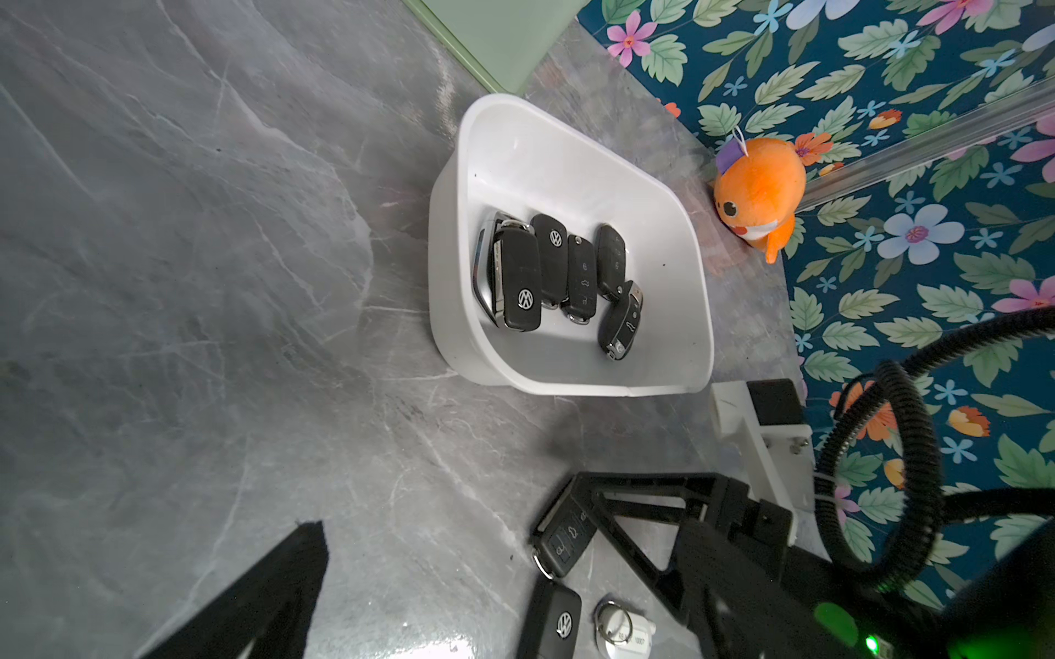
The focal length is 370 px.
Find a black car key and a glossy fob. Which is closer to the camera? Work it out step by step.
Black car key: at (551, 234), depth ≈ 28.2 cm
Glossy fob: at (518, 310), depth ≈ 23.8 cm
Comparison: 23.8 < 28.2
Answer: glossy fob
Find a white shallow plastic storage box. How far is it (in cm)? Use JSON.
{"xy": [525, 166], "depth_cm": 26.1}
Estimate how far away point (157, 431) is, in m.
0.148
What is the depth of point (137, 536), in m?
0.139
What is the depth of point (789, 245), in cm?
70.0
